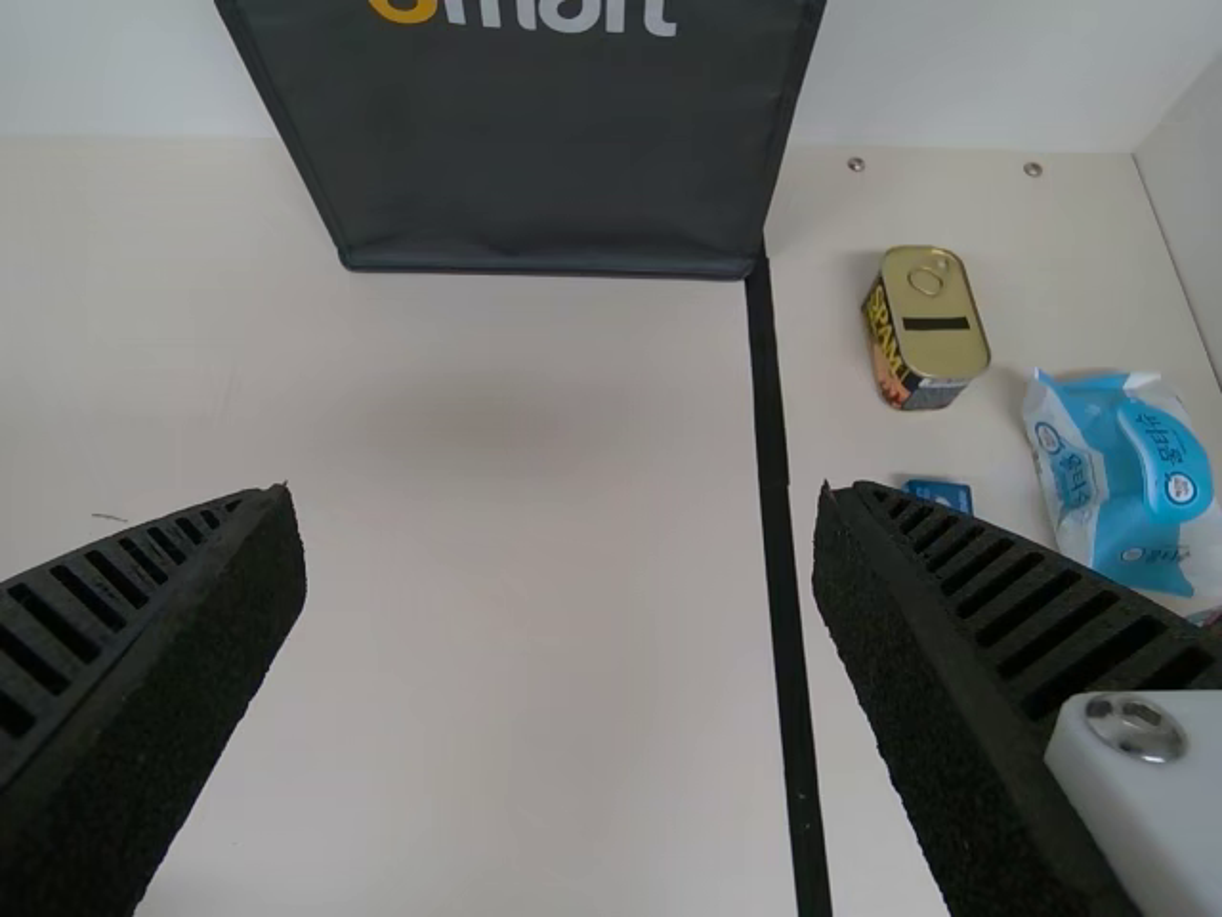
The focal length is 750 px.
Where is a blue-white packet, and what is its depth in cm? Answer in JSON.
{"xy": [1121, 463], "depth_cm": 42.1}
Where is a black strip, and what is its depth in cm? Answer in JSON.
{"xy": [766, 371], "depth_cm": 50.4}
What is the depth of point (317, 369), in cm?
49.7
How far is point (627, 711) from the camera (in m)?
0.412
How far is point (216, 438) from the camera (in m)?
0.475
